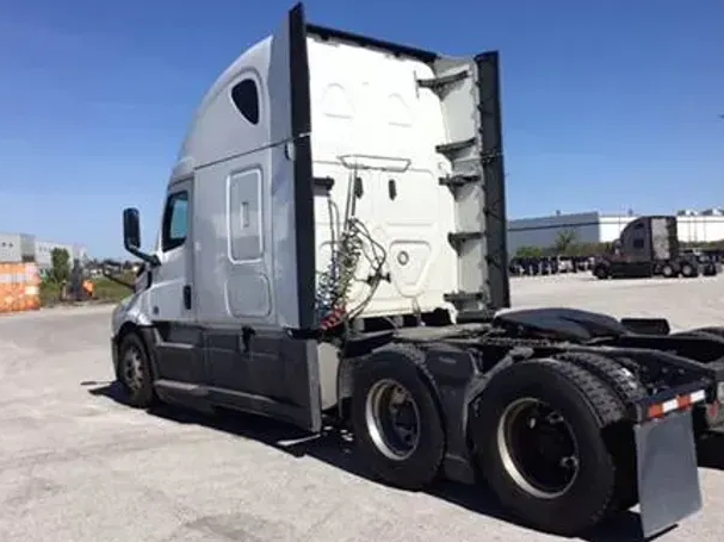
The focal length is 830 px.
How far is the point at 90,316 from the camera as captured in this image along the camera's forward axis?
113 feet

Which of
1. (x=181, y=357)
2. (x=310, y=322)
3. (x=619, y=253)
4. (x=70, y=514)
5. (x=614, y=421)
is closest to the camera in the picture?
(x=614, y=421)

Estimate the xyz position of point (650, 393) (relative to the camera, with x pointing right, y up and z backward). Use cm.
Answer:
(181, -77, -521)

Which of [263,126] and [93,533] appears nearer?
[93,533]

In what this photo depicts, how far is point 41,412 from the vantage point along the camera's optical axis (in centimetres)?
1099

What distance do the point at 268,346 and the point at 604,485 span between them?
370 centimetres

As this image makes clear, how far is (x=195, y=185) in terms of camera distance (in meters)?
9.04

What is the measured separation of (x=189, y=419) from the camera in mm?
9826

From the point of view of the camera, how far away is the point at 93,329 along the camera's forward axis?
2657cm

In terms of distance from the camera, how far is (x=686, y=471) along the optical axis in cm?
497

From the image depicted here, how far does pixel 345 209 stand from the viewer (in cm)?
781

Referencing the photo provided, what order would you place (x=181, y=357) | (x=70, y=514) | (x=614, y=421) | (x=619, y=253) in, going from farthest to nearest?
1. (x=619, y=253)
2. (x=181, y=357)
3. (x=70, y=514)
4. (x=614, y=421)

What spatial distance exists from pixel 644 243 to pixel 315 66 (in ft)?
154

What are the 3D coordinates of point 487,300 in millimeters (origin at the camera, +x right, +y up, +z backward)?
(1295, -308, -8594)

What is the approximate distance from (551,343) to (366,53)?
3663mm

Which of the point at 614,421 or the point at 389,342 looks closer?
the point at 614,421

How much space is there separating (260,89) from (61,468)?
3.92 m

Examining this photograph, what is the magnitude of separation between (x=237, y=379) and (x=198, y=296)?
1.26 m

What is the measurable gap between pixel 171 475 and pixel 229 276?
84.5 inches

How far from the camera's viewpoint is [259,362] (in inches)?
308

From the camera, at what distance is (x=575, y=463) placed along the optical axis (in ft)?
16.6

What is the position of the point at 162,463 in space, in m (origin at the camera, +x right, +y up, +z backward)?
(-1.80, -1.75, -7.59)
